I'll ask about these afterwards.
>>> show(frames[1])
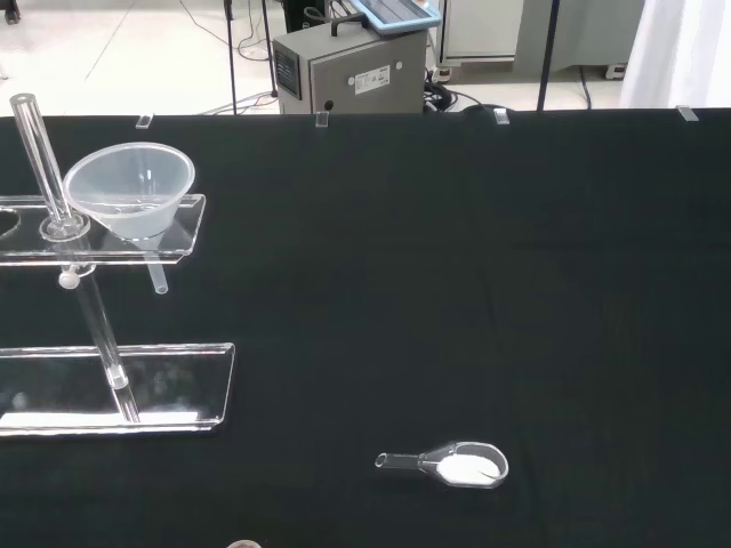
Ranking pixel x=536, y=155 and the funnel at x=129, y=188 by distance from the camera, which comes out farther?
pixel x=536, y=155
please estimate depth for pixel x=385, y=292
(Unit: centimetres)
73.9
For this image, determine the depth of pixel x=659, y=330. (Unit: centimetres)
69.7
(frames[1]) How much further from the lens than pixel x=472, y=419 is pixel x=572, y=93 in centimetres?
174.3
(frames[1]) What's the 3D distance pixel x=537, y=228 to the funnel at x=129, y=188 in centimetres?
48.4
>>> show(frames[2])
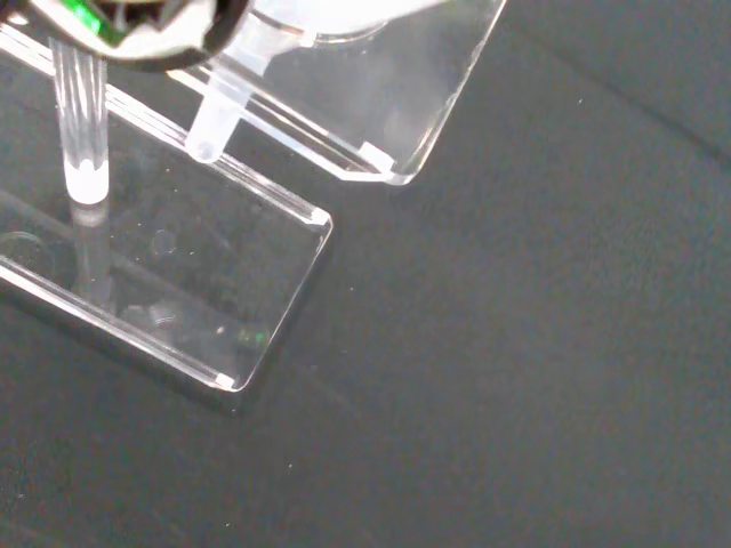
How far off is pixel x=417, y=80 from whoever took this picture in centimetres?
15.4
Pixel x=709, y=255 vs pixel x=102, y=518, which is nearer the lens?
pixel x=102, y=518
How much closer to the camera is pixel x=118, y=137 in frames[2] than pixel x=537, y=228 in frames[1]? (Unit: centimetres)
50.6
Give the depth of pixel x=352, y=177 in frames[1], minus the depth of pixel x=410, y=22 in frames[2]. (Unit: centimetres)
75.6
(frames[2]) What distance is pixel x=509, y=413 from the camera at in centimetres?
34.0
